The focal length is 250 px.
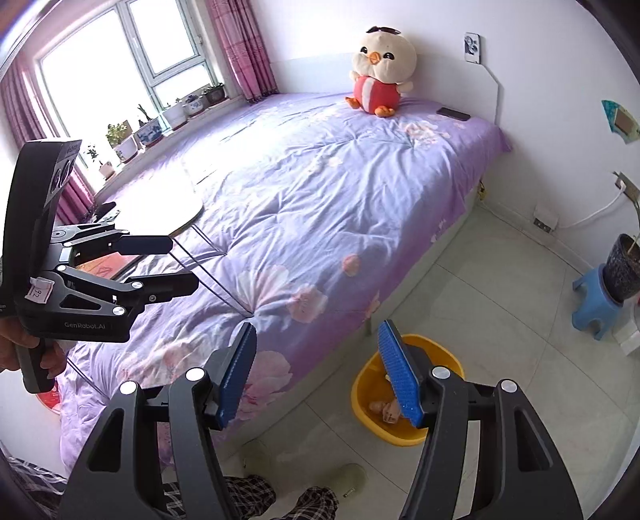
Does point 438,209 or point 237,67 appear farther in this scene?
point 237,67

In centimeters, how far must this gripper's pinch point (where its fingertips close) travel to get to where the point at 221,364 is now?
5.8

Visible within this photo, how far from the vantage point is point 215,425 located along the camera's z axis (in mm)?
65

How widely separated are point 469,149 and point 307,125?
79.0 cm

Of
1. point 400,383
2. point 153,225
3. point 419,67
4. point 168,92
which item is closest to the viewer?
point 400,383

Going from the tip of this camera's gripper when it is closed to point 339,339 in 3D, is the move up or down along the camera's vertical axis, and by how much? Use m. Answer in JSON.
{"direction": "down", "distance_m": 0.122}

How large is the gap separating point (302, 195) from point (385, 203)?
25.2 cm

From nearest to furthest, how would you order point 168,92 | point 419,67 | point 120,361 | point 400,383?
point 400,383, point 120,361, point 419,67, point 168,92

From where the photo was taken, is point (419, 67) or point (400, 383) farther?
point (419, 67)

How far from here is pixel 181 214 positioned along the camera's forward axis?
0.942 feet

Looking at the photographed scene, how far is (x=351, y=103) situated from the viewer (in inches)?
40.96

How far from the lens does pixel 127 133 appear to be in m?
1.31

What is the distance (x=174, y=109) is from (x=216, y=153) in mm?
857

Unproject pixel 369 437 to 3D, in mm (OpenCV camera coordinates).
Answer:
(165, 575, 652)

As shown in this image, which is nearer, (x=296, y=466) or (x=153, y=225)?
(x=153, y=225)

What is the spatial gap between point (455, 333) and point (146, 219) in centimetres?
98.9

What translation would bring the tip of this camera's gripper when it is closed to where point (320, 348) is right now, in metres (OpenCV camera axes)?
(0.000, 0.132, 0.338)

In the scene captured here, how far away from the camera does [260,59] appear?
1.50 m

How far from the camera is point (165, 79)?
1.31 metres

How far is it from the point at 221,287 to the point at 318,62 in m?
1.64

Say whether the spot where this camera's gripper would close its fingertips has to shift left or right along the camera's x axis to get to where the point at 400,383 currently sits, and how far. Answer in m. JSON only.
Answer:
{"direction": "right", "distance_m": 0.033}

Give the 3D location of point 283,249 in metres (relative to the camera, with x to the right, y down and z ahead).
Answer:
(-0.083, -0.033, 0.563)

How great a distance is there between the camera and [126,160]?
4.497 feet

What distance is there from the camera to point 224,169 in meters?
1.02

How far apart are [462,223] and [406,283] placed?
546 mm

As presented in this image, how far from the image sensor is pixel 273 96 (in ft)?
5.79

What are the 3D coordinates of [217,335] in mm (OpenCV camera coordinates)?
(-205, 146, 453)
